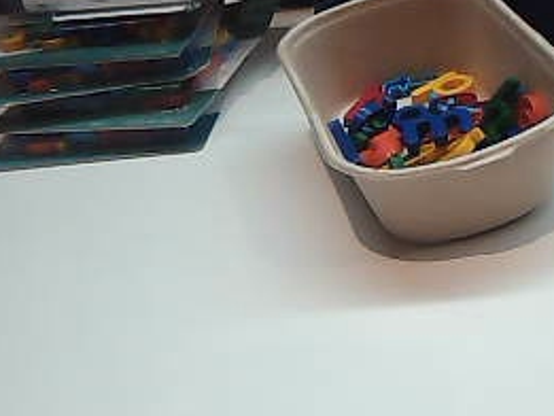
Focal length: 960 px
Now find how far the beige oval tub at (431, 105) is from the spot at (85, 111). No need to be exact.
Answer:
about 211 mm
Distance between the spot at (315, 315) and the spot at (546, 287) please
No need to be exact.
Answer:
about 93 mm
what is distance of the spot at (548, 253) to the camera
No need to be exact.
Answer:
about 387 mm
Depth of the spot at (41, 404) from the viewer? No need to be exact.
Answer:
about 373 mm
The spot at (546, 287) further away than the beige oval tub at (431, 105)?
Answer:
no
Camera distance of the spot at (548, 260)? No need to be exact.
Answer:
about 382 mm
